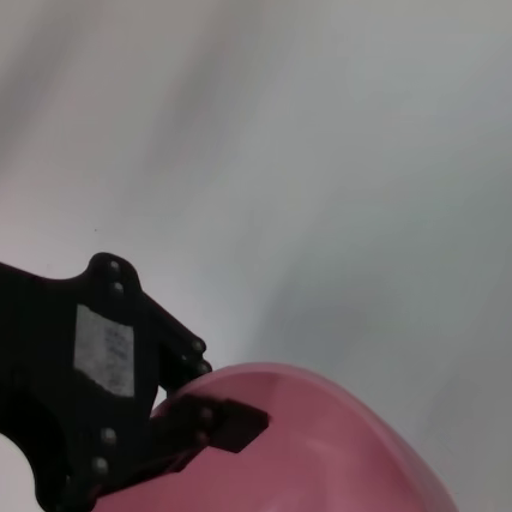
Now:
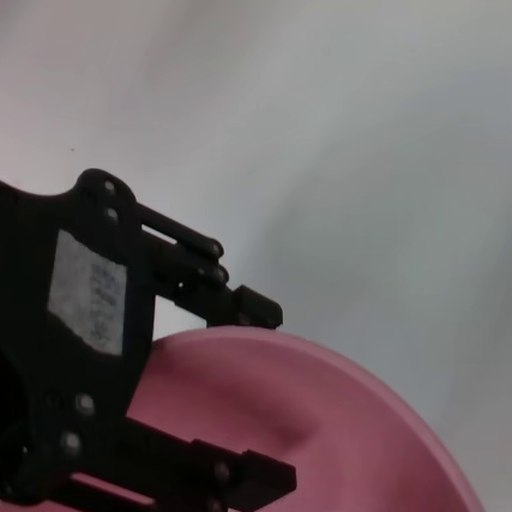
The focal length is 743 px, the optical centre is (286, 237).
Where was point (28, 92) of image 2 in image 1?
[59, 188]
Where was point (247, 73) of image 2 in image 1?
[243, 149]
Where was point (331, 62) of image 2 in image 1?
[314, 132]
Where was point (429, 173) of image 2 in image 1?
[408, 218]
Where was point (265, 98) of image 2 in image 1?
[261, 169]
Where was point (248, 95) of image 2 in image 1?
[246, 168]
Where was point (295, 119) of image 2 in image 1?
[288, 184]
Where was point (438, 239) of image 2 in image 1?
[422, 276]
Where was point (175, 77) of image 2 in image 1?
[183, 160]
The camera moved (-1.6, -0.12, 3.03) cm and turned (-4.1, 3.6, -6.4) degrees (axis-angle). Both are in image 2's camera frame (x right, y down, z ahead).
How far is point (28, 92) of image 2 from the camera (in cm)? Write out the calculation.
Same point in image 1: (59, 188)
Lens distortion: small
Corrected for the turn = (59, 188) rotated by (4.1, -3.6, 6.4) degrees = (15, 104)
Disparity in x = 15 − 28 = -13 px
Pixels from centre = 15 − 286 = -271 px
Depth = (focal length × move right − pixels from centre × move ahead) / disparity = (743 × (-1.6) − (-271) × 3.03) / (-13) = (-1188.8 − (-821.13)) / (-13) = -367.67 / (-13) = 28.3 cm
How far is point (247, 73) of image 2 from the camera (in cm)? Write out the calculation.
Same point in image 1: (243, 149)
Lens distortion: small
Corrected for the turn = (243, 149) rotated by (4.1, -3.6, 6.4) degrees = (209, 87)
Disparity in x = 209 − 247 = -38 px
Pixels from centre = 209 − 286 = -77 px
Depth = (focal length × move right − pixels from centre × move ahead) / disparity = (743 × (-1.6) − (-77) × 3.03) / (-38) = (-1188.8 − (-233.31)) / (-38) = -955.49 / (-38) = 25.1 cm
